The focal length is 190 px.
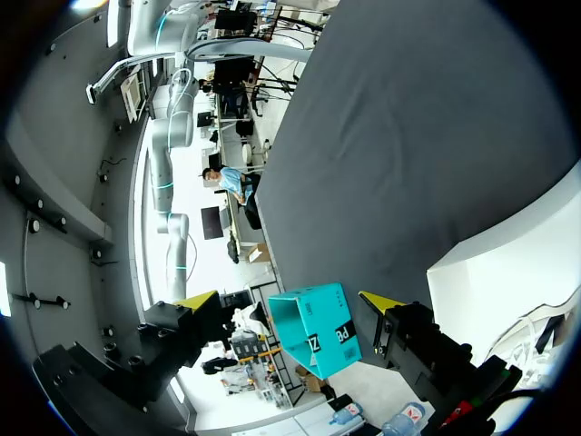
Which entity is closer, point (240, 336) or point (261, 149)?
point (240, 336)

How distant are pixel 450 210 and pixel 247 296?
288.4 centimetres

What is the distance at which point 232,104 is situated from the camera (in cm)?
281.0

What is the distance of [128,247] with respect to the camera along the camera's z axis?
234.8cm

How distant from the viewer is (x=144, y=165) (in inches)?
125.74

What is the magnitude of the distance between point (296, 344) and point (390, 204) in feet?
2.60

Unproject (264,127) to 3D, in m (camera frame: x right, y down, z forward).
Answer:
(-0.430, -1.677, 3.083)

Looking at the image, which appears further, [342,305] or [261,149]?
[261,149]

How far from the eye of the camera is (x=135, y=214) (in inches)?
101.63

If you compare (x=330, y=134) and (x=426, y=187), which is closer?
(x=426, y=187)

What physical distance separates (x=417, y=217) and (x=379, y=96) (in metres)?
0.26

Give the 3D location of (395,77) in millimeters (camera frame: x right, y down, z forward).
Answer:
(211, -287, 254)

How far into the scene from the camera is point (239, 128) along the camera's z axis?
3.62 meters

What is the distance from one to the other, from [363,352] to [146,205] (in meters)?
4.08

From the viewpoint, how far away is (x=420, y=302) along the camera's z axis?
302 millimetres

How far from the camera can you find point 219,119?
11.718 feet

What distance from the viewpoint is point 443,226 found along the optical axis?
0.25 m
